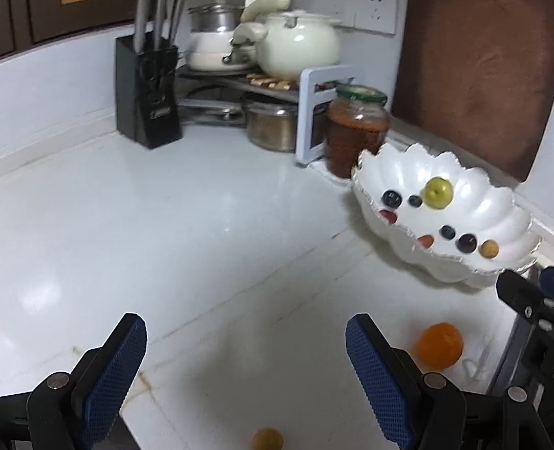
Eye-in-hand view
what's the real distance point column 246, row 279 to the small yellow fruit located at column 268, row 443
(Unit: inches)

Close to 6.9 in.

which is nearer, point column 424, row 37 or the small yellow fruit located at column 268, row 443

Going with the small yellow fruit located at column 268, row 443.

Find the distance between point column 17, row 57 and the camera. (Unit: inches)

About 16.7 in from the camera.

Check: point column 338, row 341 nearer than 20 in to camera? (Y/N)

Y

